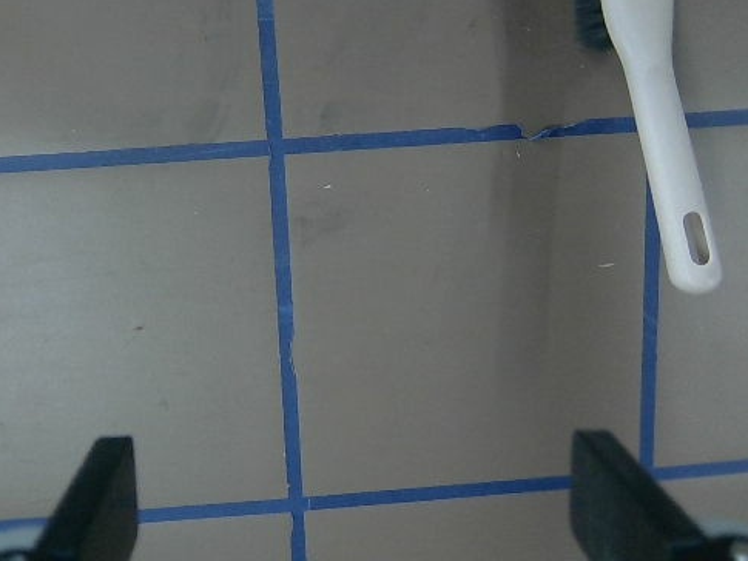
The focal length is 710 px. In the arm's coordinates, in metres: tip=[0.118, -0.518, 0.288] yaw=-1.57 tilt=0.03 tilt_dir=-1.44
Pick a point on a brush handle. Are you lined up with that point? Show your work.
Brush handle: at (682, 214)
Going straight down, the gripper lands at: (303, 242)
Error right in the picture ≈ 0.194 m
Error up in the picture ≈ 0.023 m
Picture right, in the arm's axes = (cos(yaw), sin(yaw)) = (cos(-1.57), sin(-1.57)) = (0.001, -1.000)
Picture up, in the arm's axes = (-sin(yaw), cos(yaw)) = (1.000, 0.001)
Move = error right × picture right + error up × picture up = 0.194 × (0.001, -1.000) + 0.023 × (1.000, 0.001) = (0.023, -0.194) m
Goal = tip + move = (0.118, -0.518) + (0.023, -0.194) = (0.141, -0.712) m
Distance to move = √(0.023² + (-0.194)²) = 0.195 m
Lined up (within 0.02 m)? 0.195 ≥ 0.02, so no
